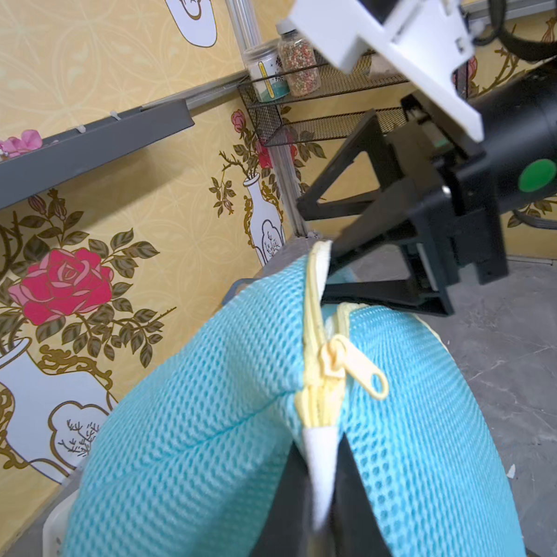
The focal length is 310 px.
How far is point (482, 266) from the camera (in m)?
0.144
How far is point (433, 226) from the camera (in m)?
0.128
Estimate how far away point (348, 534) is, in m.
0.059
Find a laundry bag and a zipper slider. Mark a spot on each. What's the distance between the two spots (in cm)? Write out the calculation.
Laundry bag: at (280, 378), depth: about 9.6 cm
Zipper slider: at (341, 358), depth: about 9.6 cm
Gap across the image: about 2.0 cm
Depth gap = 9.6 - 9.6 = 0.0 cm
Total distance = sqrt(gap across the image^2 + depth gap^2) = sqrt(2.0^2 + 0.0^2) = 2.0 cm
